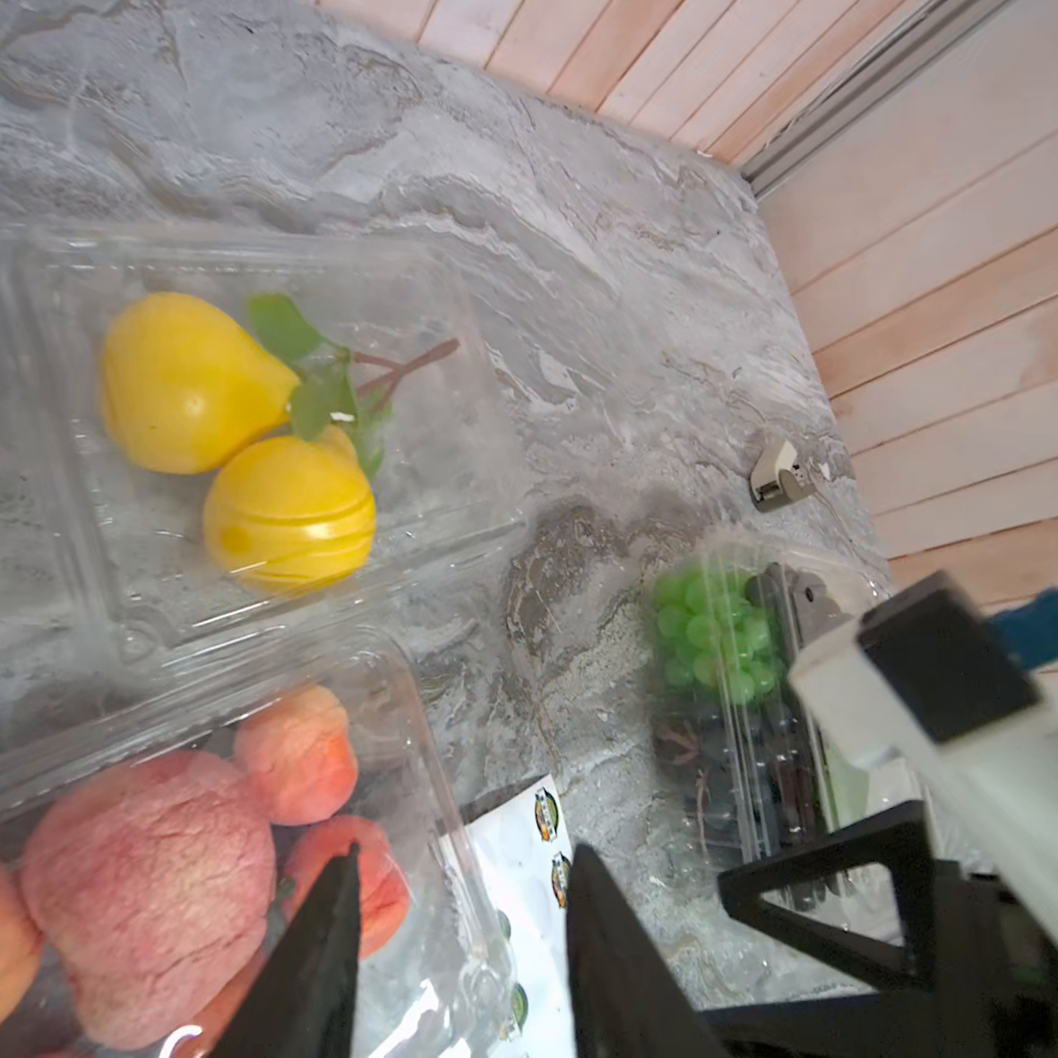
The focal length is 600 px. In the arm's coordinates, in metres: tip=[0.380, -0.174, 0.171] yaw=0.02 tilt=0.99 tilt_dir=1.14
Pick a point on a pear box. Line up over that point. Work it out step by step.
Pear box: pixel (436, 291)
Going straight down, the gripper lands at: (265, 839)
Error right in the image ≈ 0.078 m
Error up in the image ≈ 0.258 m
Image right, in the arm's axes = (cos(yaw), sin(yaw)) = (cos(0.02), sin(0.02)) = (1.000, 0.020)
Image up, in the arm's axes = (-sin(yaw), cos(yaw)) = (-0.020, 1.000)
Move = error right · image right + error up · image up = 0.078 · (1.000, 0.020) + 0.258 · (-0.020, 1.000) = (0.073, 0.260) m
Target = tip + move = (0.380, -0.174) + (0.073, 0.260) = (0.453, 0.086) m
Length of the move = √(0.073² + 0.260²) = 0.270 m
Already lined up (within 0.02 m)? 0.270 ≥ 0.02, so no
